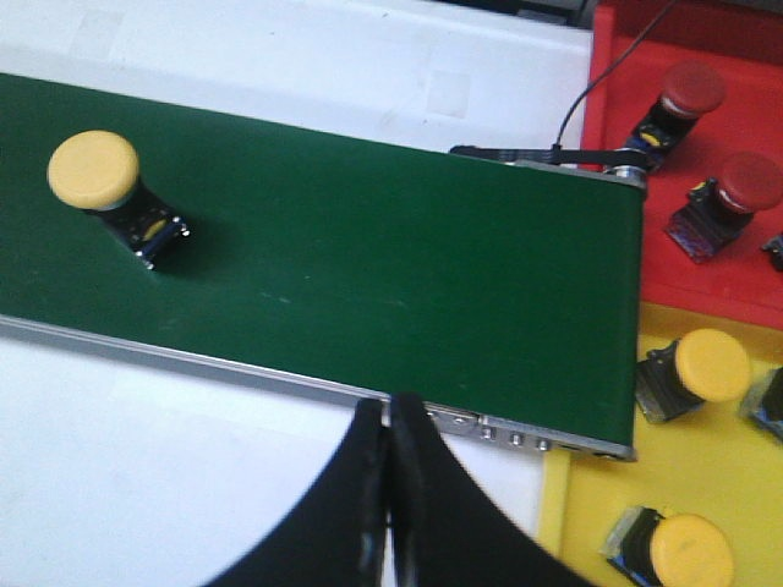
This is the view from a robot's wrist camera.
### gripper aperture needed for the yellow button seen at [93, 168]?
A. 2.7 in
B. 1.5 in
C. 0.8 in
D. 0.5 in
B

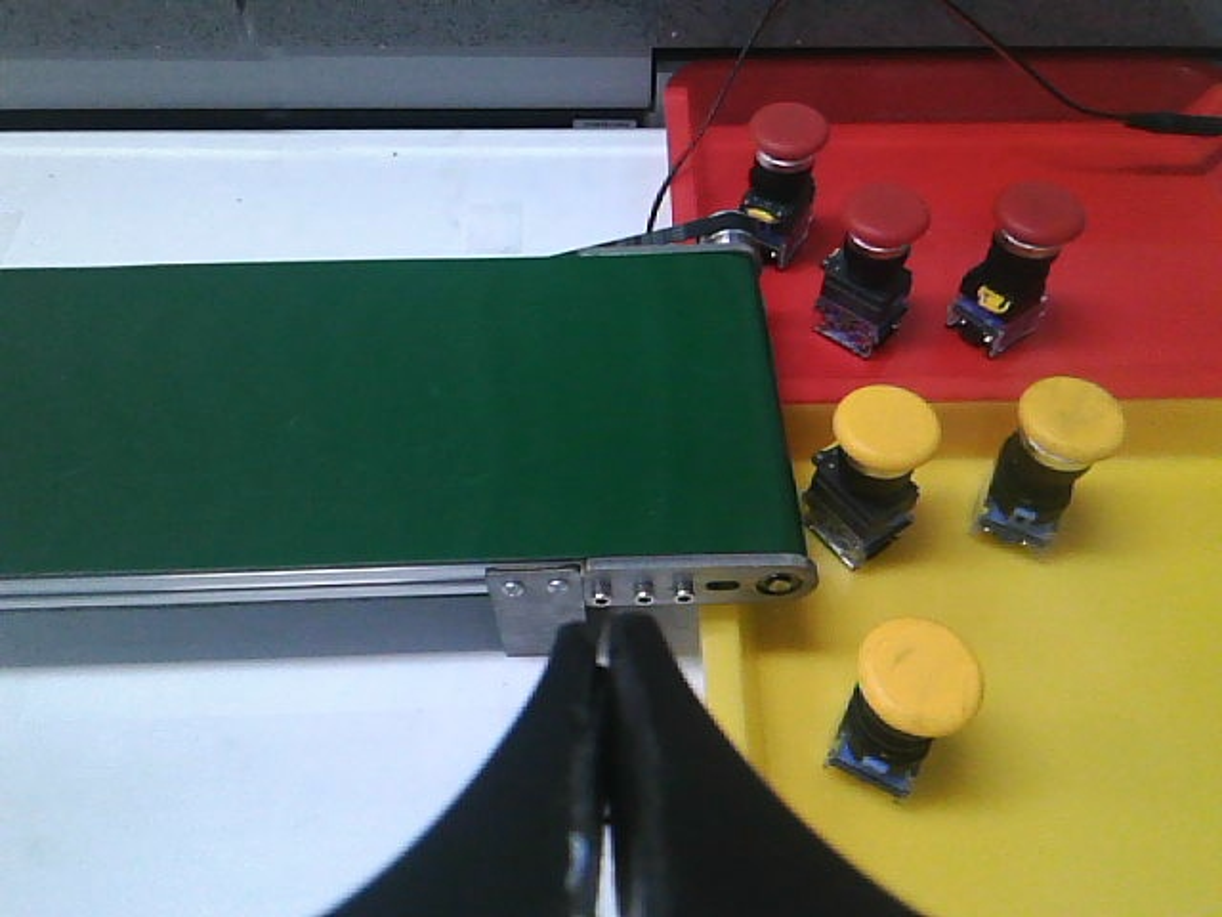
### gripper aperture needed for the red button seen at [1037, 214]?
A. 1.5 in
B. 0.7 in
A

